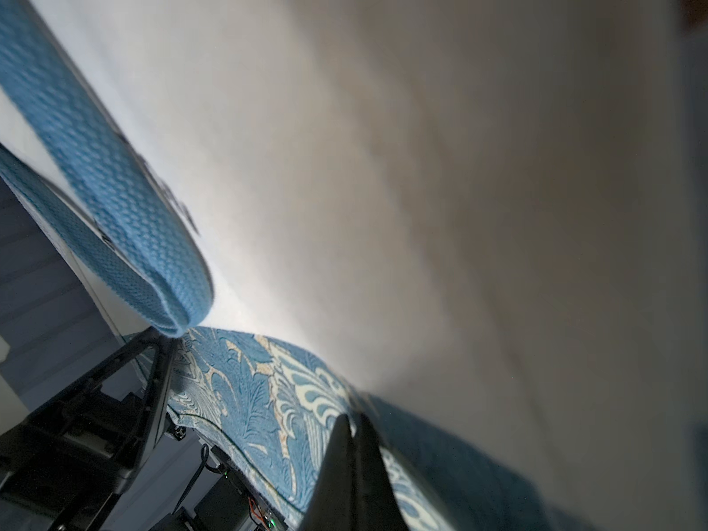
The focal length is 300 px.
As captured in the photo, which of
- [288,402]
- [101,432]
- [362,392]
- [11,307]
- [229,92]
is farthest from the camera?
[11,307]

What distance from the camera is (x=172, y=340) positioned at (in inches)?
7.17

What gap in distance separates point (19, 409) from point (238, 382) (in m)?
0.119

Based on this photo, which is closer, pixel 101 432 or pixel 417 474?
pixel 417 474

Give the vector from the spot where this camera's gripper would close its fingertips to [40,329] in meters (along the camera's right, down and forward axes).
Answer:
(-0.571, 0.059, 0.451)

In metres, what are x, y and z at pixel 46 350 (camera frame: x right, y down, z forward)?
(-0.561, 0.144, 0.549)

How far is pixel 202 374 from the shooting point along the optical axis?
0.181 meters

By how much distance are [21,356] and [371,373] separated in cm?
75.0

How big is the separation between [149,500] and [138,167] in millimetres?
821

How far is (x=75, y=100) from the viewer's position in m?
0.061

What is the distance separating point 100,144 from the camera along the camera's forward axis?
64 millimetres

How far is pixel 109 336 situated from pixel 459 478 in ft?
2.467

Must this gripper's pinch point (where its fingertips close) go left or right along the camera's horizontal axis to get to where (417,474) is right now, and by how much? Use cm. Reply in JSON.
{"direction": "right", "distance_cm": 1.7}

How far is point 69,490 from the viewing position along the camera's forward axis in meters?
0.152

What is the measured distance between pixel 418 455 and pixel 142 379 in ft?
0.601

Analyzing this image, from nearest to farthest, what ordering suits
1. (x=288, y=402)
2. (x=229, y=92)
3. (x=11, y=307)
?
(x=229, y=92) → (x=288, y=402) → (x=11, y=307)

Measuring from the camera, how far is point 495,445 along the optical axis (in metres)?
0.064

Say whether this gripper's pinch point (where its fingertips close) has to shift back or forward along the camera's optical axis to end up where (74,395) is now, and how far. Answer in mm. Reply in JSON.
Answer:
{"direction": "forward", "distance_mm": 74}

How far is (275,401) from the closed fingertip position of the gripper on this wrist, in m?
0.042

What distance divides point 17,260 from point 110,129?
0.726 m

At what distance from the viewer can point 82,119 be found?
2.44 inches

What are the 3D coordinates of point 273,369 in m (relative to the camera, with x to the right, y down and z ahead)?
(-0.030, 0.036, 0.111)

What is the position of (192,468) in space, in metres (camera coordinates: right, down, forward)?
(-0.364, 0.428, 0.682)

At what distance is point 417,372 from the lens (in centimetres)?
6.7

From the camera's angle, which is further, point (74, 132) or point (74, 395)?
point (74, 395)

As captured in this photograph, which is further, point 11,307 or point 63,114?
point 11,307

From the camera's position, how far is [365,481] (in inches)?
2.64
